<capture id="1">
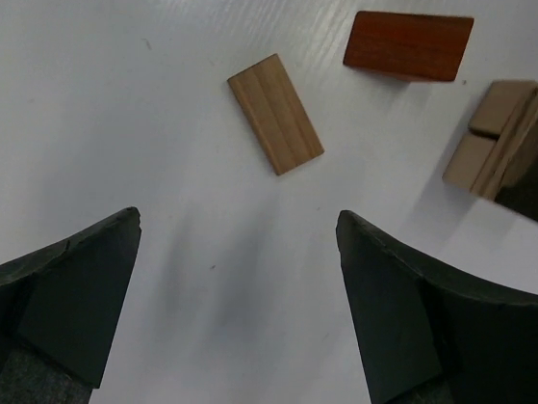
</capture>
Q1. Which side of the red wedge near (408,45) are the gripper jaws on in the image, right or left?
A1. left

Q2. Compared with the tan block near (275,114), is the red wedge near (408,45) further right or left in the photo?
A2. right

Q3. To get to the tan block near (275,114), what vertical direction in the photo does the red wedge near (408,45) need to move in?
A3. down

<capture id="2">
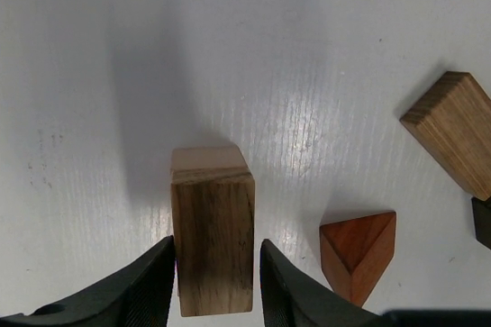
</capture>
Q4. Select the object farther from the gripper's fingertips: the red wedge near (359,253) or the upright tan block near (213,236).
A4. red wedge

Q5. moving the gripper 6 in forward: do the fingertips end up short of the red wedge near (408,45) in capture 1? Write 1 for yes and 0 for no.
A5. 0

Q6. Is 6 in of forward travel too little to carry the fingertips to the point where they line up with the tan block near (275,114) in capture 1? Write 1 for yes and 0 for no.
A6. 0

